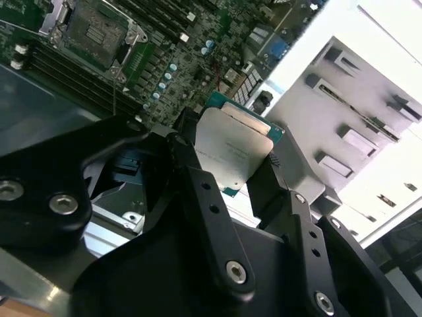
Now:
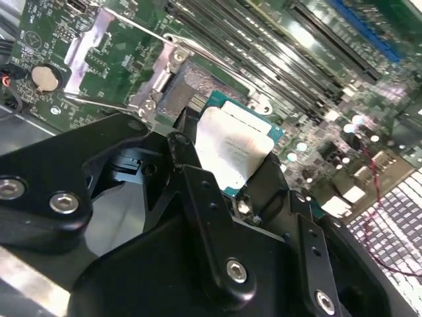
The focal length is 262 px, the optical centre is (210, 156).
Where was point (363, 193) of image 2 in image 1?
hidden
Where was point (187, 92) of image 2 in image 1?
[83, 24]
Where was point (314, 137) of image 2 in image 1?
[185, 61]
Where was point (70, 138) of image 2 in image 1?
on the gripper
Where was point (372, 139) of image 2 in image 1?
[223, 59]
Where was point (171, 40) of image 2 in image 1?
out of view
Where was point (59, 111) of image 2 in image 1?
out of view
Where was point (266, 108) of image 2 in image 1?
[144, 37]
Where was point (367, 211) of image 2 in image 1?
hidden
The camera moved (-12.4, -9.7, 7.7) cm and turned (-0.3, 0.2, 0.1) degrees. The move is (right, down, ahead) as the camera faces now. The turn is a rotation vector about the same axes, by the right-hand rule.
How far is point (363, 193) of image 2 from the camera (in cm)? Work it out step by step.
In image 1: hidden, so can't triangulate
Depth by eye: about 22.7 cm
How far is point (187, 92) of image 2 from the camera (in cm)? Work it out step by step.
In image 1: (83, 24)
Lens distortion: small
Without the rotation = (83, 24) rotated by (0.3, -0.2, -0.1) degrees = (81, 22)
Disparity in x = 81 - 187 = -106 px
Pixels from centre = 81 - 210 = -129 px
Depth = (focal length * move right - pixels from centre * move ahead) / disparity = (262 * (-12.4) - (-129) * 7.7) / (-106) = (-3248.8 - (-993.3)) / (-106) = -2255.5 / (-106) = 21.3 cm
